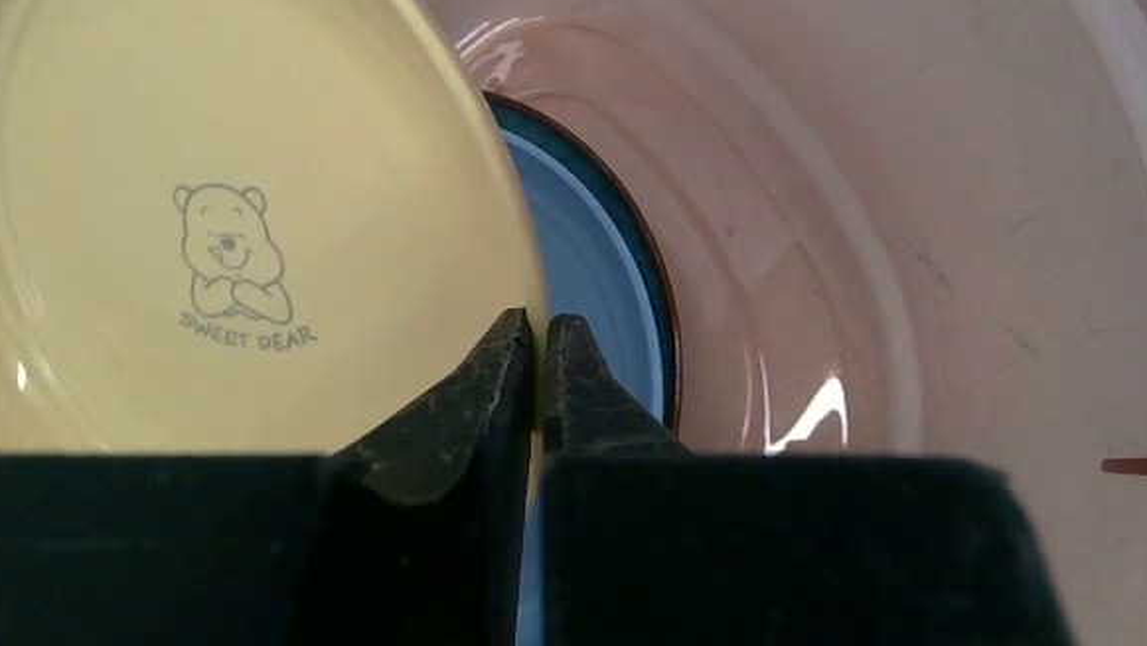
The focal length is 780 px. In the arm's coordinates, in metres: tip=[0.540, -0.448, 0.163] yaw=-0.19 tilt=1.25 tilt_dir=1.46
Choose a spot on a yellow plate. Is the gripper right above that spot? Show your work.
Yellow plate: at (214, 60)
Where the gripper would land: (652, 419)
Error right in the image: about -0.064 m
Error up in the image: about 0.055 m
Image right, in the arm's axes = (cos(yaw), sin(yaw)) = (cos(-0.19), sin(-0.19)) = (0.982, -0.189)
Image up, in the arm's axes = (-sin(yaw), cos(yaw)) = (0.189, 0.982)
Move = error right * image right + error up * image up = -0.064 * (0.982, -0.189) + 0.055 * (0.189, 0.982) = (-0.052, 0.066) m
Goal = tip + move = (0.540, -0.448) + (-0.052, 0.066) = (0.488, -0.382) m
Length of the move = sqrt((-0.052)^2 + 0.066^2) = 0.084 m
Lined up (within 0.02 m)? 0.084 >= 0.02, so no
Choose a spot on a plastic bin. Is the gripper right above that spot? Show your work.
Plastic bin: at (903, 141)
Where the gripper would land: (652, 419)
Error right in the image: about 0.093 m
Error up in the image: about 0.092 m
Image right, in the arm's axes = (cos(yaw), sin(yaw)) = (cos(-0.19), sin(-0.19)) = (0.982, -0.189)
Image up, in the arm's axes = (-sin(yaw), cos(yaw)) = (0.189, 0.982)
Move = error right * image right + error up * image up = 0.093 * (0.982, -0.189) + 0.092 * (0.189, 0.982) = (0.109, 0.073) m
Goal = tip + move = (0.540, -0.448) + (0.109, 0.073) = (0.649, -0.375) m
Length of the move = sqrt(0.109^2 + 0.073^2) = 0.131 m
Lined up (within 0.02 m)? 0.131 >= 0.02, so no
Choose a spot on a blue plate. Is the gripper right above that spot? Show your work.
Blue plate: at (583, 277)
Where the gripper would land: (652, 419)
Error right in the image: about -0.015 m
Error up in the image: about 0.040 m
Image right, in the arm's axes = (cos(yaw), sin(yaw)) = (cos(-0.19), sin(-0.19)) = (0.982, -0.189)
Image up, in the arm's axes = (-sin(yaw), cos(yaw)) = (0.189, 0.982)
Move = error right * image right + error up * image up = -0.015 * (0.982, -0.189) + 0.040 * (0.189, 0.982) = (-0.007, 0.042) m
Goal = tip + move = (0.540, -0.448) + (-0.007, 0.042) = (0.533, -0.406) m
Length of the move = sqrt((-0.007)^2 + 0.042^2) = 0.043 m
Lined up (within 0.02 m)? 0.043 >= 0.02, so no
